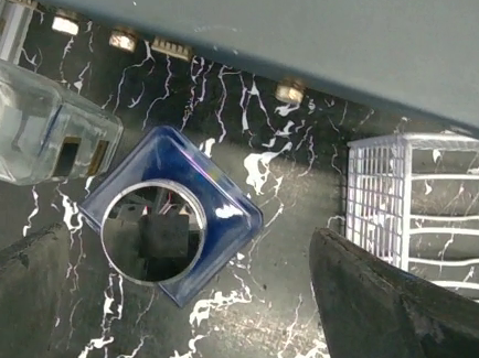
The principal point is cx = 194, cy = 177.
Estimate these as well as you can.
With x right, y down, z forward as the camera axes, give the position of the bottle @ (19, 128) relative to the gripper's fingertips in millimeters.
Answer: (-96, -45, 118)
